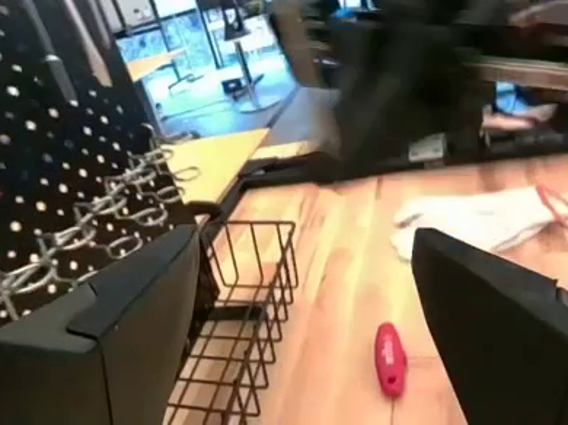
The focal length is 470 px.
Input: Exercise: find the lateral displacement from the fingertips to the small red handle at (388,355). Report lengths in centimetres. Return JSON. Count left as positive.
Output: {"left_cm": -9.6}
Input: gripper pushed 50 centimeters where it points... still short of the small red handle at (388,355)? Return JSON.
Output: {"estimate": false}
